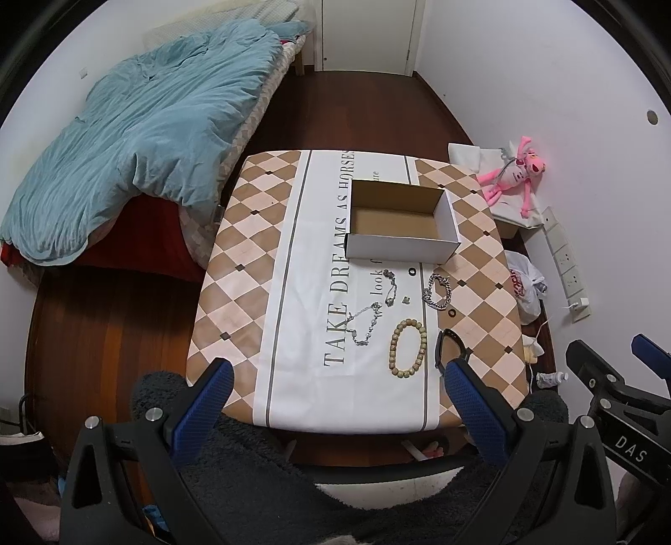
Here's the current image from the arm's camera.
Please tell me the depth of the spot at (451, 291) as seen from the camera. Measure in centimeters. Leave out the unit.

40.4

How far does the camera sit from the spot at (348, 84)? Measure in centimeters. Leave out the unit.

164.0

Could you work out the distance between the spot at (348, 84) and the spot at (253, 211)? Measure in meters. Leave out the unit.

1.918

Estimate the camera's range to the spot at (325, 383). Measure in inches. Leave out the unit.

13.5

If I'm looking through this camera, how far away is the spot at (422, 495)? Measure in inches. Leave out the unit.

10.9

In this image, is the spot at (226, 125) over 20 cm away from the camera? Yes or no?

Yes.

